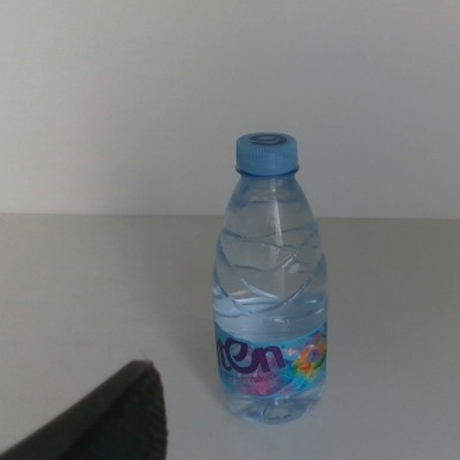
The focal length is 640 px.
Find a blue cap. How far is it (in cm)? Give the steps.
Pixel: (265, 149)
Edge pixels: (237, 154), (297, 154)
Size in the image = 297 - 237 = 60 px
Physical size ≈ 3.1 cm
Distance from the camera = focal length * physical size / size in the image = 640 * 3.1 / 60 = 33.1 cm
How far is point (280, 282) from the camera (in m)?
0.337
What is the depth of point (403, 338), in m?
0.462
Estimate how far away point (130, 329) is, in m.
0.466
